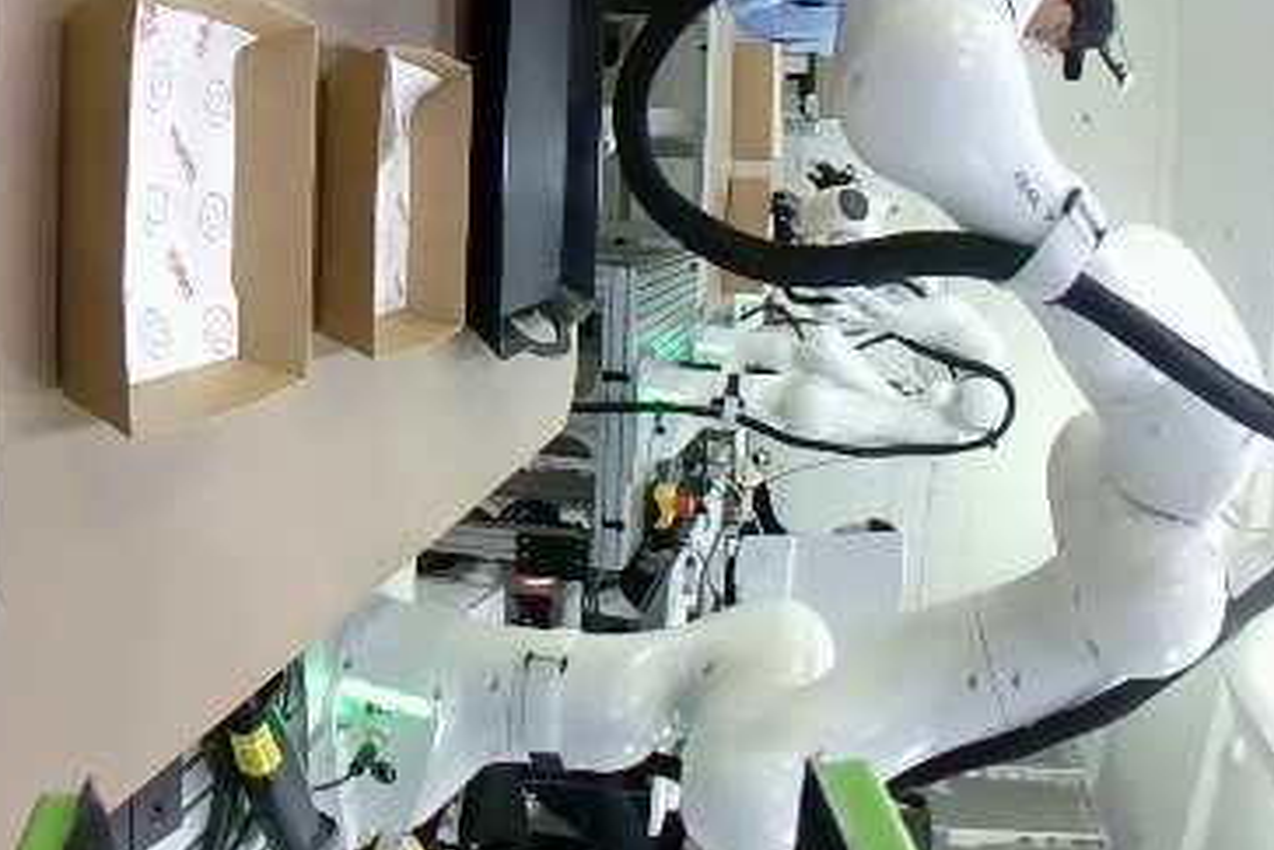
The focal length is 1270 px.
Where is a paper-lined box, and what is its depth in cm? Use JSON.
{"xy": [365, 204], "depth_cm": 57.2}
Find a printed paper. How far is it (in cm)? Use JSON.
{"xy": [180, 306], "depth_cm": 45.6}
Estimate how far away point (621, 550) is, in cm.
275.7
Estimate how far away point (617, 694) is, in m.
1.017
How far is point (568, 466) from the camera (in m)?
2.815
